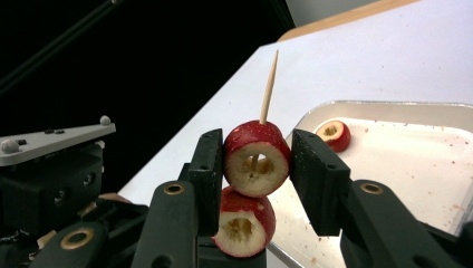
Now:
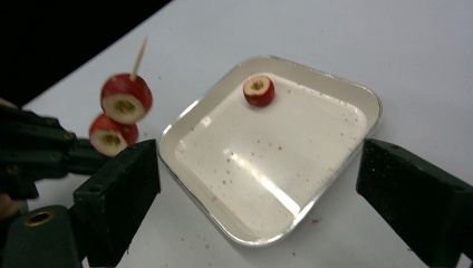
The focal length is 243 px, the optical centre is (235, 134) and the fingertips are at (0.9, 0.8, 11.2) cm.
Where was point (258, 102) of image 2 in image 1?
[335, 146]
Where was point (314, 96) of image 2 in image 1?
[397, 129]
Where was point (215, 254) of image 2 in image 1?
out of view
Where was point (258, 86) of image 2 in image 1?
[330, 131]
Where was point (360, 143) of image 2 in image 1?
out of view
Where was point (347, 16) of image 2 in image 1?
[404, 47]
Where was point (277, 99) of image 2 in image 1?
[355, 141]
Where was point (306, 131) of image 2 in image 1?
[402, 166]
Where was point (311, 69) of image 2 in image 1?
[386, 102]
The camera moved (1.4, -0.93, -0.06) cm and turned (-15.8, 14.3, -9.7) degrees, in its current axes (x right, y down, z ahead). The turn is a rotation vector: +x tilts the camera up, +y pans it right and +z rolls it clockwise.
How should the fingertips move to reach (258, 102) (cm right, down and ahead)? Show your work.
Match in image 1: (335, 146)
Lens distortion: small
Corrected for the turn = (335, 146) rotated by (15.8, -14.3, 9.7) degrees = (273, 91)
Shift in x = 273 - 258 = 15 px
Pixels from centre = 273 - 235 = 38 px
Depth = (focal length * move right - pixels from centre * move ahead) / shift = (243 * 1.4 - 38 * (-0.06)) / 15 = (340.2 - (-2.28)) / 15 = 342.48 / 15 = 22.8 cm
Right of the camera = (x - centre x) * depth / focal length = (258 - 235) * 22.8 / 243 = 2.2 cm
Down from the camera = (y - centre y) * depth / focal length = (102 - 134) * 22.8 / 243 = -3.0 cm
From the fingertips = (right, down, depth) - fingertips = (2.2, -3.0, 22.8) - (0.9, 0.8, 11.2) = (1.3, -3.8, 11.6) cm
If I closed now, would that point be between the fingertips? no
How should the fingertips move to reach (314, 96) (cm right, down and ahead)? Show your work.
Match in image 1: (397, 129)
Lens distortion: small, but the point shifts too little to triangulate reliably
Depth by eye ~ 21.8 cm
Right of the camera = (x - centre x) * depth / focal length = (314 - 235) * 21.8 / 243 = 7.1 cm
Down from the camera = (y - centre y) * depth / focal length = (96 - 134) * 21.8 / 243 = -3.4 cm
From the fingertips = (right, down, depth) - fingertips = (7.1, -3.4, 21.8) - (0.9, 0.8, 11.2) = (6.2, -4.2, 10.6) cm
If I closed now, would that point be between the fingertips? no
